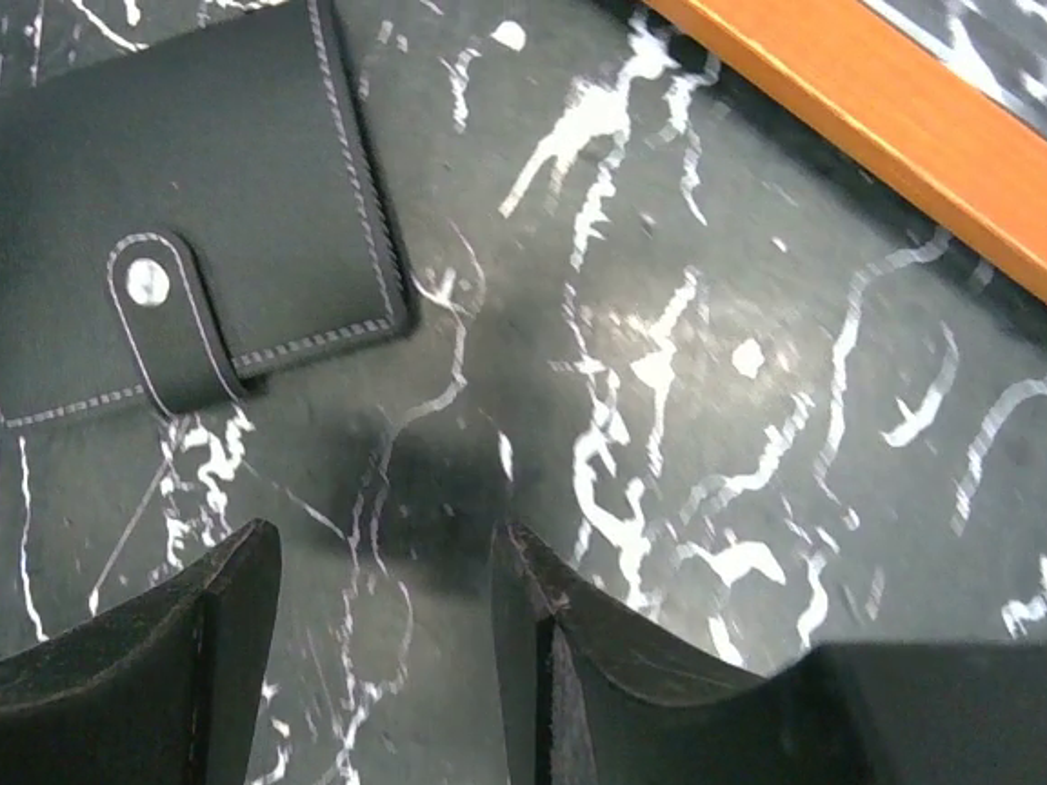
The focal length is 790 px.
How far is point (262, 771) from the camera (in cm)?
21.0
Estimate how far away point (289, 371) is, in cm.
19.3
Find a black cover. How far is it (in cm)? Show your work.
Location: (177, 158)
Opposite edges: (111, 61), (217, 399)
Size in pixels = sqrt((217 - 111)^2 + (399 - 61)^2) = 354 px
Real size ≈ 7.8 cm
Distance from the camera = focal length * real size / size in pixels = 790 * 7.8 / 354 = 17.4 cm
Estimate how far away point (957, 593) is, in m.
0.181
